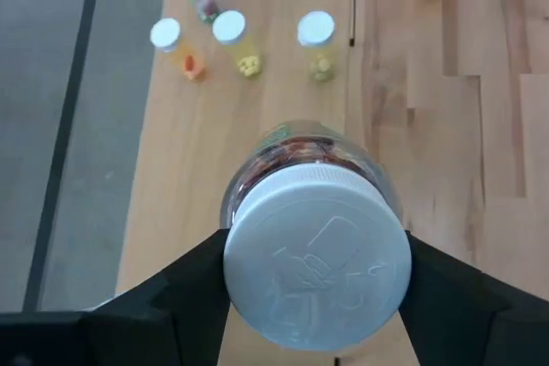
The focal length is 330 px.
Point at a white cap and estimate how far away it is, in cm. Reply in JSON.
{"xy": [317, 21], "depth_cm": 23.7}
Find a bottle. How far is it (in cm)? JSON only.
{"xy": [168, 41], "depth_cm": 26.3}
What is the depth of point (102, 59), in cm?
157.7
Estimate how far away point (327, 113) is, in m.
0.289
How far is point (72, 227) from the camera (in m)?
1.432
